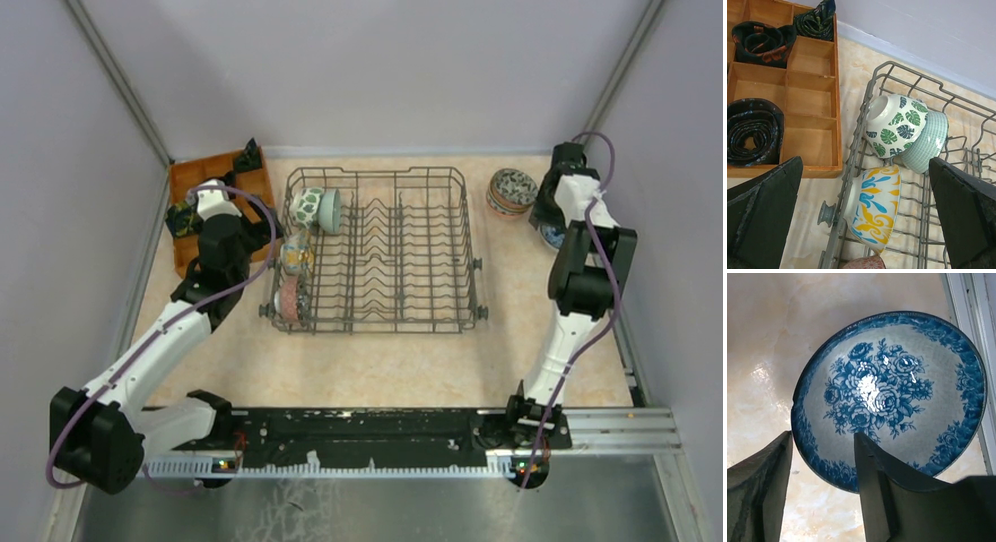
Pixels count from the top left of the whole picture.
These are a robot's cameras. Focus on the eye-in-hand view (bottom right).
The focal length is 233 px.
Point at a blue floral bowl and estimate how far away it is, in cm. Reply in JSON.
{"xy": [889, 388], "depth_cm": 17.6}
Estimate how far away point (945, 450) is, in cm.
15.8
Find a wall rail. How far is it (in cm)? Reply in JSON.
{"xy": [988, 349], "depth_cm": 22.9}
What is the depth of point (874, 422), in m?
0.18
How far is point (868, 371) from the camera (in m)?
0.17
